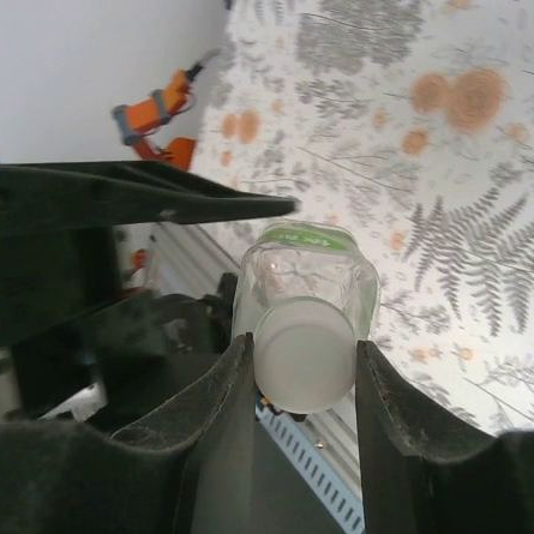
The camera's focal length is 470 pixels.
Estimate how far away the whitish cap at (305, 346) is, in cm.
14.1
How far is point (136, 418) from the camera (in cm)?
18.6
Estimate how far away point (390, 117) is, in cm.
40.1
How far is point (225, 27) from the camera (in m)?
0.640
